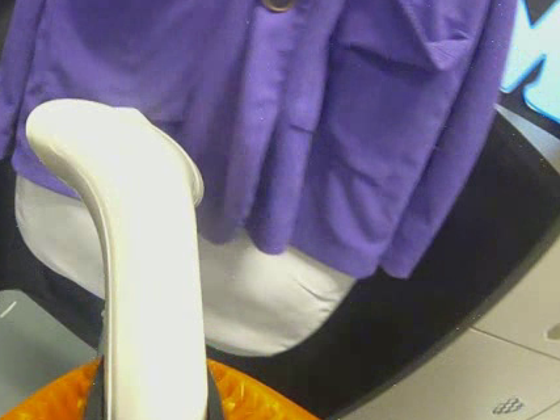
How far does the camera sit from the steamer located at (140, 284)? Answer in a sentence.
Its depth is about 4.9 inches.
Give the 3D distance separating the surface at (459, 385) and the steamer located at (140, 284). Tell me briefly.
Close to 16.4 inches.
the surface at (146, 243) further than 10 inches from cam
no
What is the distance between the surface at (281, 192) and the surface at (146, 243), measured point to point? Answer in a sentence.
That's roughly 6.2 inches.
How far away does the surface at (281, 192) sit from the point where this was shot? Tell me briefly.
11.0 inches or so.
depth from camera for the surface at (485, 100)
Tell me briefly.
Around 11.8 inches.
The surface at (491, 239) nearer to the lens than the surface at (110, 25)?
no
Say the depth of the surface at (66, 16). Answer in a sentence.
It's 9.9 inches away.
